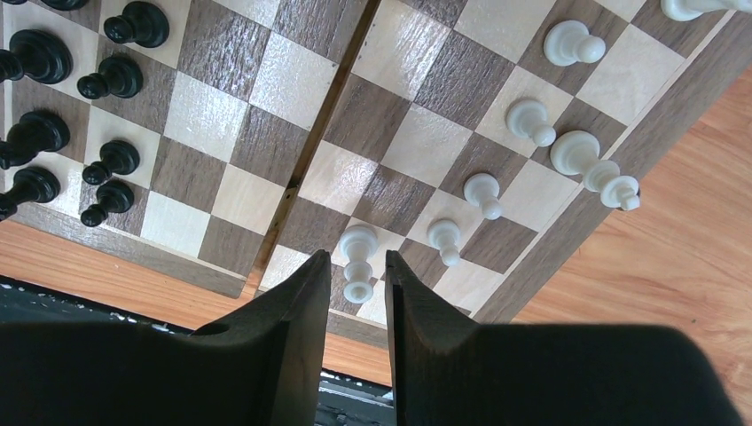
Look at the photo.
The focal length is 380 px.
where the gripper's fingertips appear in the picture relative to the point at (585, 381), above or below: above
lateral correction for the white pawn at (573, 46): right
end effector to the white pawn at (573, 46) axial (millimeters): 54
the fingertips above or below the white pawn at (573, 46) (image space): below
